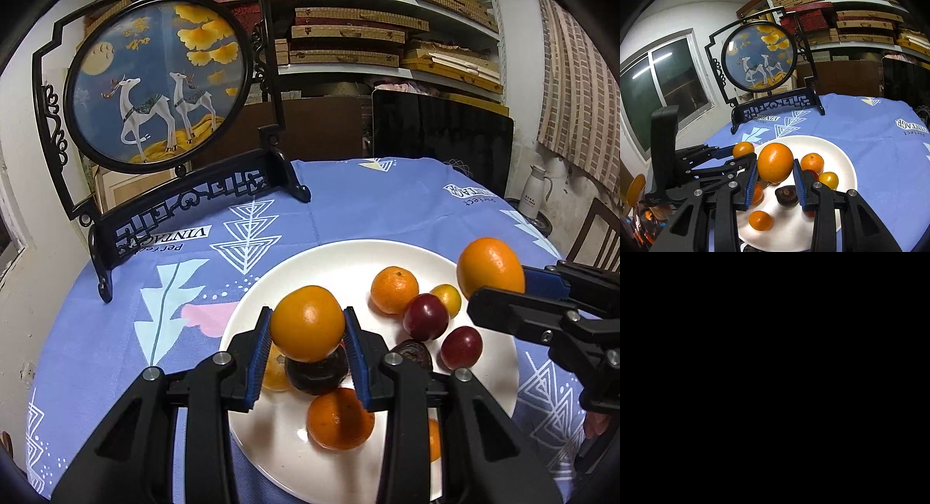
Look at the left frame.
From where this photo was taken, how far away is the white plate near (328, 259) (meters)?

0.256 meters

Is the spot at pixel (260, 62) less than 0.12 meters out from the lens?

no

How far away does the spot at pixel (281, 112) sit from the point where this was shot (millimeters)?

376 millimeters

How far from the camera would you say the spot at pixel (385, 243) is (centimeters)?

25.6 centimeters

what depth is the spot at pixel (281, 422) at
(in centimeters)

14.6 centimeters

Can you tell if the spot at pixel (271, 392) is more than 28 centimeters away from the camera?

no

